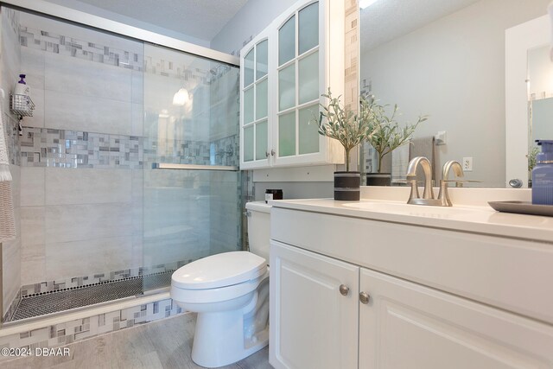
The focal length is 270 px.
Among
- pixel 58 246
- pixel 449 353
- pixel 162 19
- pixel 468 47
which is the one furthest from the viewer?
pixel 162 19

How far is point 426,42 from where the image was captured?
3.75 ft

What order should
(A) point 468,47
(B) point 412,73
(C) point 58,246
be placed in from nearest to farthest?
(A) point 468,47, (B) point 412,73, (C) point 58,246

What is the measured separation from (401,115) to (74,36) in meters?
2.61

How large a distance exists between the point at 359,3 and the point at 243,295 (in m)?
1.59

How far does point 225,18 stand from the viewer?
8.18 feet

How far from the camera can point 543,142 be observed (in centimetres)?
78

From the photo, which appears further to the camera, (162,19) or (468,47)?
(162,19)

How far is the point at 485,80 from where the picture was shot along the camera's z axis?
97cm

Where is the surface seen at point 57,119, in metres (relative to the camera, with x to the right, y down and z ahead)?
(-1.75, -0.52, 2.13)

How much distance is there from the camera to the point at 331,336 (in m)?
0.88

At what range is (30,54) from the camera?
6.67ft

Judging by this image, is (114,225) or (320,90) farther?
(114,225)

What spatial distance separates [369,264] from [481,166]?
1.95ft

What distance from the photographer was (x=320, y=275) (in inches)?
36.9

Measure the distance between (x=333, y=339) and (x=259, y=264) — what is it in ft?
2.09

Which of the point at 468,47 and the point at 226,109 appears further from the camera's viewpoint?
the point at 226,109

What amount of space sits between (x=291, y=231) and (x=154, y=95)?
5.20ft

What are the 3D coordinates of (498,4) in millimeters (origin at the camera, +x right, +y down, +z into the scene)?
(782, -632, 938)

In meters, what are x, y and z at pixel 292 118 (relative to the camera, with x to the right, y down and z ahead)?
(0.10, -0.40, 1.63)

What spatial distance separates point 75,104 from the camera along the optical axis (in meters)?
2.20

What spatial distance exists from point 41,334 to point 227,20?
2.72 m

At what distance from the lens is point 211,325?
133 cm
